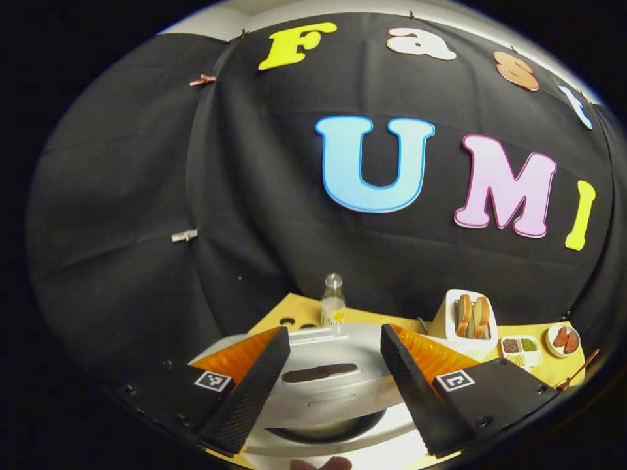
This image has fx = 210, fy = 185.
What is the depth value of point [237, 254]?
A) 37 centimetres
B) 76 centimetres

B

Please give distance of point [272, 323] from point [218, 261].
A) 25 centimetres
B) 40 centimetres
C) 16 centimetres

B

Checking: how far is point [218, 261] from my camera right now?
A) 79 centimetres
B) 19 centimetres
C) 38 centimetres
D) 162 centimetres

A

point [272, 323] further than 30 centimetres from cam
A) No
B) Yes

B

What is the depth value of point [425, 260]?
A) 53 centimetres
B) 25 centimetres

A

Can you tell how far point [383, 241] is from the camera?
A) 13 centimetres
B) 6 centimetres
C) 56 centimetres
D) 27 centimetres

C

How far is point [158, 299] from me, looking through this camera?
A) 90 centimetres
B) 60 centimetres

B

